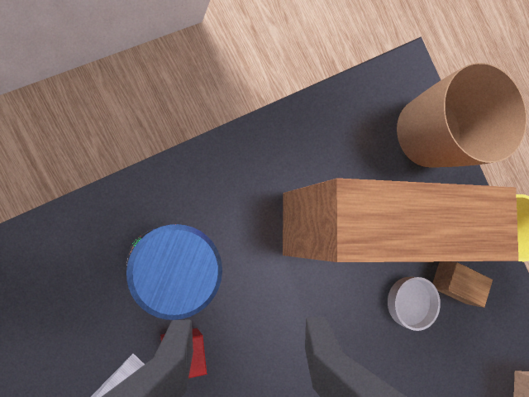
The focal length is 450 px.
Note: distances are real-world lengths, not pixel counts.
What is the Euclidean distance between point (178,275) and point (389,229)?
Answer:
About 168 mm
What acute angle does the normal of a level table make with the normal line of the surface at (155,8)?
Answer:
About 90°
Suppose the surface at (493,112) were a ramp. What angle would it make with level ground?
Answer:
About 85°
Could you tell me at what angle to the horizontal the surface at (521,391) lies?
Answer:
About 90°
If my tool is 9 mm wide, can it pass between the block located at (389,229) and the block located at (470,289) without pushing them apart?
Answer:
Yes
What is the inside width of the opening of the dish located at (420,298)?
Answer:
About 52 mm
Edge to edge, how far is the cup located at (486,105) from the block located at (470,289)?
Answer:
About 103 mm
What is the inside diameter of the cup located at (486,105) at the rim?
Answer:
About 96 mm
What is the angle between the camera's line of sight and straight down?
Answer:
About 18°
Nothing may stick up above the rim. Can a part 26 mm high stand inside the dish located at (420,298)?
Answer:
No
